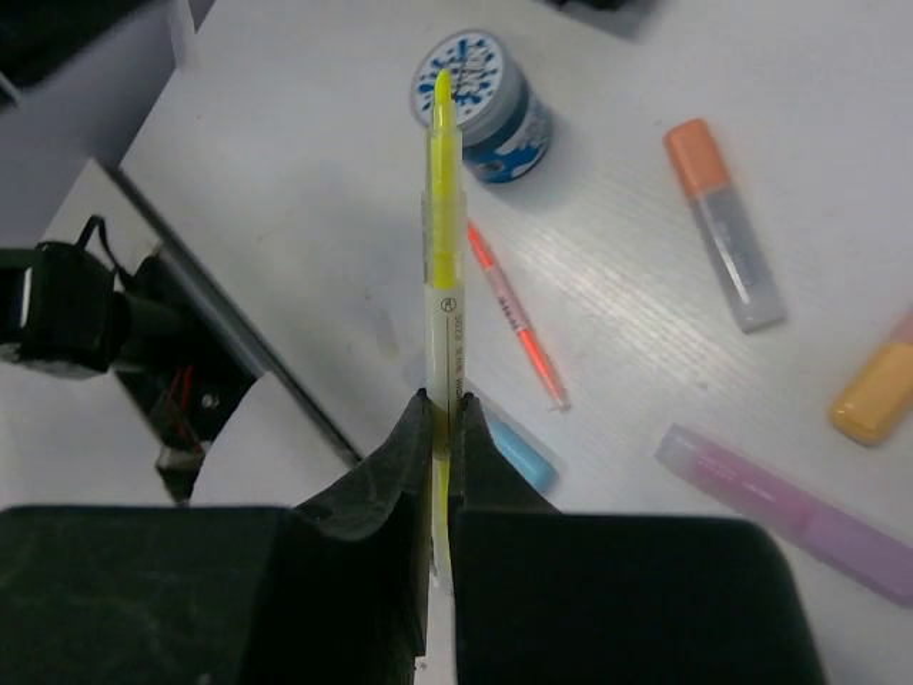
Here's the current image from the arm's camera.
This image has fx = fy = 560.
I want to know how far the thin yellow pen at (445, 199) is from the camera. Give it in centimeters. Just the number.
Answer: 12.2
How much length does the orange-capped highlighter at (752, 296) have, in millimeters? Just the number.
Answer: 118
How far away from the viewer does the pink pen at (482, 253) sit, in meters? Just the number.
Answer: 0.364
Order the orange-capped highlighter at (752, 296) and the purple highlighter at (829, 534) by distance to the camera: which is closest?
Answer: purple highlighter
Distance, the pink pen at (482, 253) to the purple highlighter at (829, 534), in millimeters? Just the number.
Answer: 239
